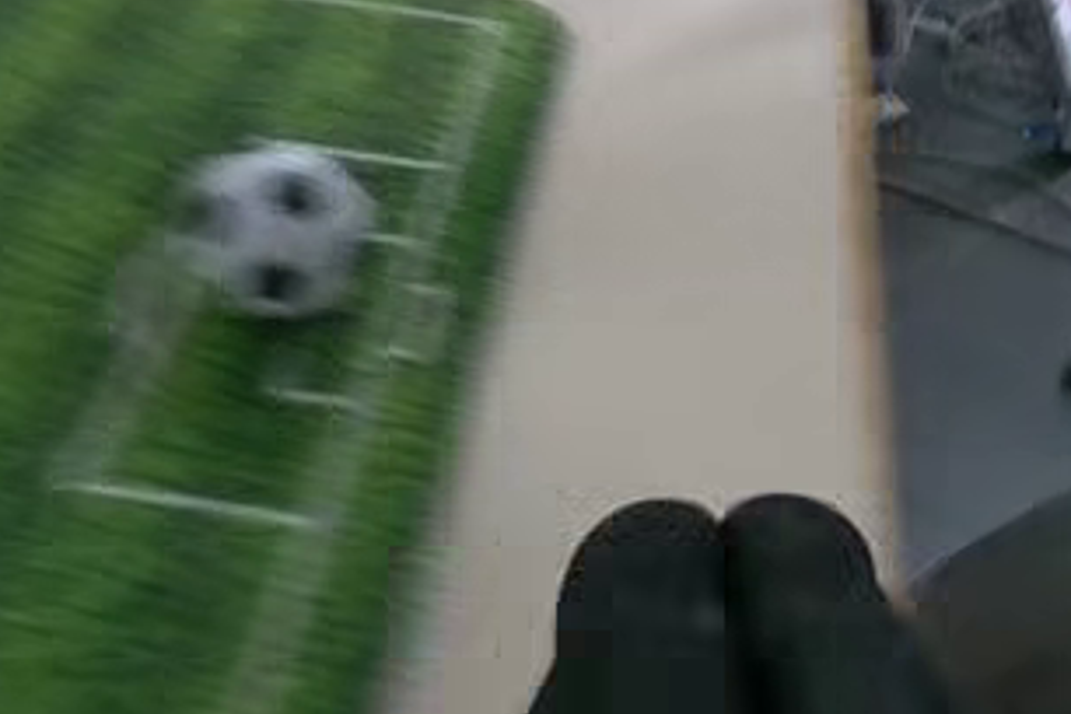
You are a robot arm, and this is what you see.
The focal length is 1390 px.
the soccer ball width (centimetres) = 2.5
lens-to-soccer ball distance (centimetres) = 19.4
